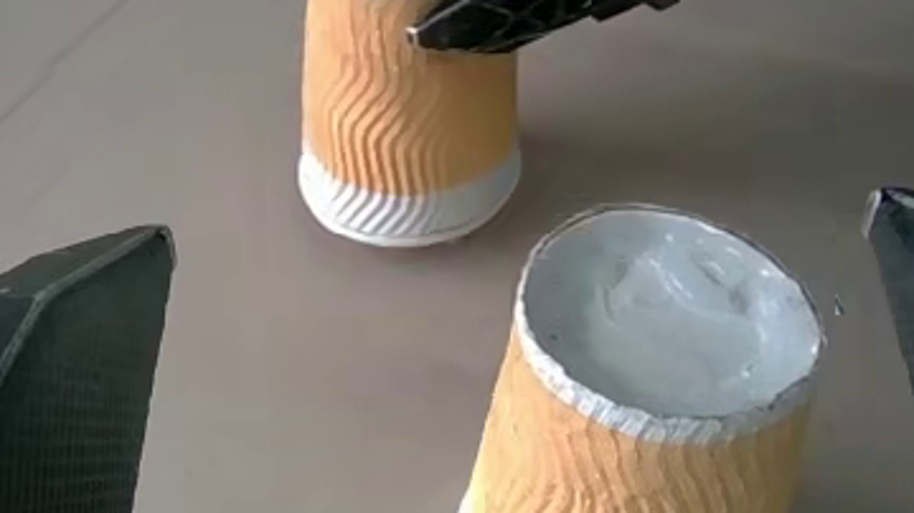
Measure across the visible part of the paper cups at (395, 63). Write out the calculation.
Real size ≈ 6.0 cm
Edge pixels: (303, 63), (516, 63)
Size in pixels = 516 − 303 = 213 px
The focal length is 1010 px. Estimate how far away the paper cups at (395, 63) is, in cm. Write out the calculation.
Depth = focal length × real size ÷ size in pixels = 1010 × 6.0 ÷ 213 = 28.5 cm
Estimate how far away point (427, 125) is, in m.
0.276
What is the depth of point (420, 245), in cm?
30.3
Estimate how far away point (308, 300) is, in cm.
28.8
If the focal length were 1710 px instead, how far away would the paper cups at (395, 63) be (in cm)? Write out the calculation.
Depth = focal length × real size ÷ size in pixels = 1710 × 6.0 ÷ 213 = 48.2 cm
